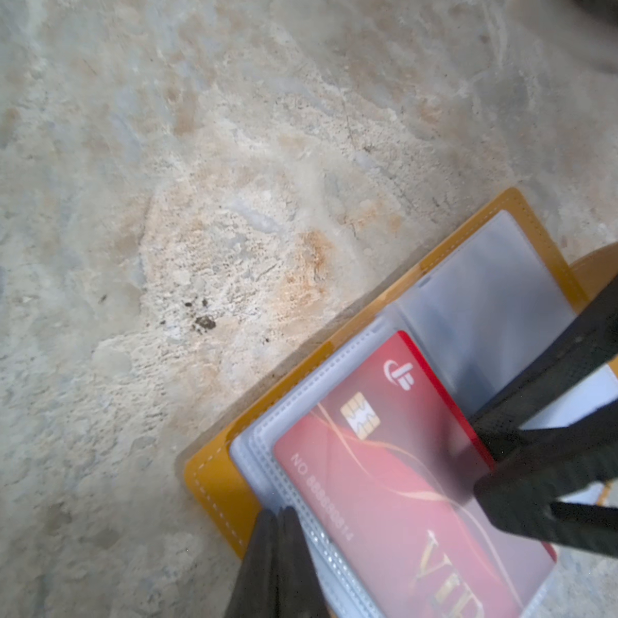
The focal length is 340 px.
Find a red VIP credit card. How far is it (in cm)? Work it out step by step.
Pixel: (383, 458)
Opposite edges: (341, 553), (488, 453)
Span in the image = √((488 - 341)² + (553 - 453)²) = 178 px
Actual span ≈ 5.6 cm
Depth = focal length · actual span / span in the image = 340 · 5.6 / 178 = 10.7 cm
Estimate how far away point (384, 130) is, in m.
0.136
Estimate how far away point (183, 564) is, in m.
0.095
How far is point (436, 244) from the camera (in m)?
0.133
